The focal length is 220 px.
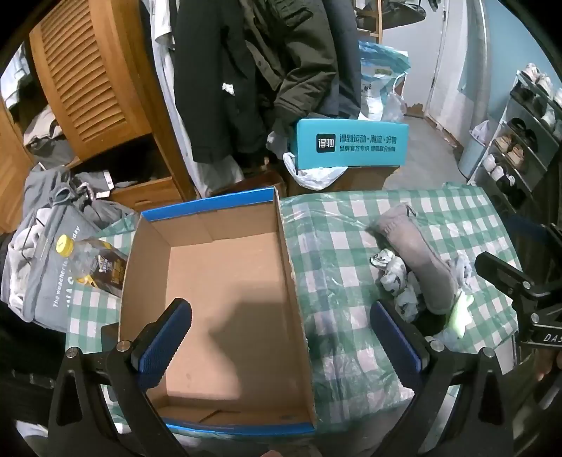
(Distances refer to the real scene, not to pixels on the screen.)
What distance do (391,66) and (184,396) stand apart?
0.845 metres

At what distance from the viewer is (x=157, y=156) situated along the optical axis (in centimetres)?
97.3

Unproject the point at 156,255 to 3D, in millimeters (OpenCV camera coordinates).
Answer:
(-211, 31, 324)

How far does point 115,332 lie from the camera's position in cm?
29.1

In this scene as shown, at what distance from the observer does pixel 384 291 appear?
0.319 m

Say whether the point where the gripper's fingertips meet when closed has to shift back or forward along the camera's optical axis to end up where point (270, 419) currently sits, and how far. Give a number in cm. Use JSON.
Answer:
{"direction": "forward", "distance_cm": 5.4}

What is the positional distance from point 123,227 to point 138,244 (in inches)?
12.24

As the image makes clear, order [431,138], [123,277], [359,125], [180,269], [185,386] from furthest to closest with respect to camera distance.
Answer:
1. [431,138]
2. [359,125]
3. [180,269]
4. [123,277]
5. [185,386]

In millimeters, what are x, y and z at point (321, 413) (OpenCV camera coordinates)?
(57, 242, 217)

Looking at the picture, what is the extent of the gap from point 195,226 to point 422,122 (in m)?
1.956

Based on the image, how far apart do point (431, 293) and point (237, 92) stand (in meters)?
0.597

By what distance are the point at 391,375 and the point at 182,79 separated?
724 mm

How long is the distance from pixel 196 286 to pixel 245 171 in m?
0.625

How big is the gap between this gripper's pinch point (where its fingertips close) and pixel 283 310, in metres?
0.197

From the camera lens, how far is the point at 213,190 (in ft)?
2.527

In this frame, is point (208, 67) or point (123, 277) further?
point (208, 67)

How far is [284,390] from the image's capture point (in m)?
0.246

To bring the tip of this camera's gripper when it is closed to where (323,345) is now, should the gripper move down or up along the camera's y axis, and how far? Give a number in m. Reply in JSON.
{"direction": "down", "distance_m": 0.118}

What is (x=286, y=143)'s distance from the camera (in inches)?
22.90

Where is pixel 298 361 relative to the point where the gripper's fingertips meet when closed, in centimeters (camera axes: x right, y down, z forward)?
(2.7, 14.1, 13.6)

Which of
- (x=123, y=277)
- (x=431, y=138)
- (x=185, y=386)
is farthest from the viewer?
(x=431, y=138)

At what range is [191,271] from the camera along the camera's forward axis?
354 millimetres

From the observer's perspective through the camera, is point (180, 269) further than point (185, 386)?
Yes

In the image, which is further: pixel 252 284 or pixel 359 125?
pixel 359 125

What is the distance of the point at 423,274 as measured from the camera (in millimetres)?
276

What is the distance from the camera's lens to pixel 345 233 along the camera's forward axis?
0.375 metres

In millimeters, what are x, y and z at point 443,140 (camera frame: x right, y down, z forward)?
(1309, -770, 1218)
